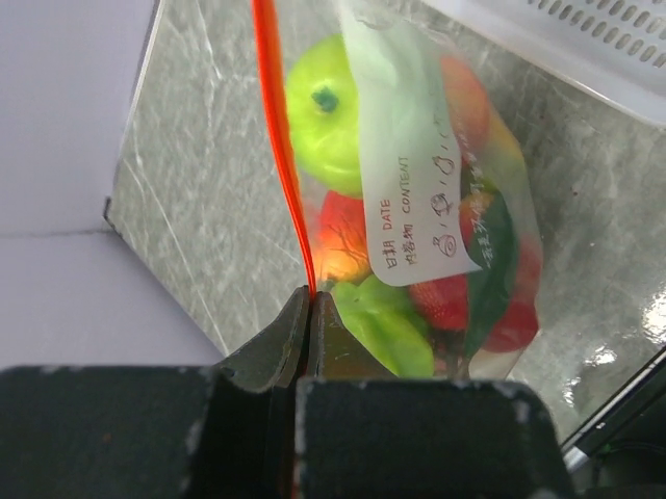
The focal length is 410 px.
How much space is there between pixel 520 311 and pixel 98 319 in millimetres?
560

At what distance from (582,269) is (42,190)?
742mm

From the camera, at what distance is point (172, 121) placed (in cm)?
59.4

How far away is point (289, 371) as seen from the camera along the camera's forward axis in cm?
7.7

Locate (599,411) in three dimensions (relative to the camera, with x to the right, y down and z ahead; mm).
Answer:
(216, 128, 324)

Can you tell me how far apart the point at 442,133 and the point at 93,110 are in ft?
2.12

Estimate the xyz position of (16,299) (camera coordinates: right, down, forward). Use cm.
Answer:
(-42.1, 6.4, 53.8)

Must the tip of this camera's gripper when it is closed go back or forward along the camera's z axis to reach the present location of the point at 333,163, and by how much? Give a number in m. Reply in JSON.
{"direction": "forward", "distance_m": 0.025}

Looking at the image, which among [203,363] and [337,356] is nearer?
[337,356]

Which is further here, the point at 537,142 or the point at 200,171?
the point at 200,171

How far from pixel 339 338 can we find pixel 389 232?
0.270 feet

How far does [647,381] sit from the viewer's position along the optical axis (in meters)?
0.30

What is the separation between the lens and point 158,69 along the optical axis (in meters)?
0.60

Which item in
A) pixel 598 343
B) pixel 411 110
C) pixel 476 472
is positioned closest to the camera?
pixel 476 472

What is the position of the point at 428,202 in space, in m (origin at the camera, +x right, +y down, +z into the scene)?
(0.042, -0.022, 0.177)

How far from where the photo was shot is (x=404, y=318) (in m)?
0.18

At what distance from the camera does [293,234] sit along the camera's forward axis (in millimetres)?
484

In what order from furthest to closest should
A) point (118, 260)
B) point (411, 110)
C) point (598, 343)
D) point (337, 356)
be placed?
point (118, 260)
point (598, 343)
point (411, 110)
point (337, 356)

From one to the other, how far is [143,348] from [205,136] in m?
0.31

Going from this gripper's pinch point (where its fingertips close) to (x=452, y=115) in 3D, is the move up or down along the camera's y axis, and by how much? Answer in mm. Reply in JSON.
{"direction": "up", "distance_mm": 80}

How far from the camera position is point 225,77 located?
1.723 feet

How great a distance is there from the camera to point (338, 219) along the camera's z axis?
0.18 meters

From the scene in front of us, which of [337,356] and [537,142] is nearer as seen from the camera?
[337,356]

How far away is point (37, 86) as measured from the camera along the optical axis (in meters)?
0.56

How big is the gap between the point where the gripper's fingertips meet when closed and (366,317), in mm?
36

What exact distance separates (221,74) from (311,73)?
16.33 inches

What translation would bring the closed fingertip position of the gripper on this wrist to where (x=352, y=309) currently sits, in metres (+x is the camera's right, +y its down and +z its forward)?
(0.015, 0.007, 0.027)
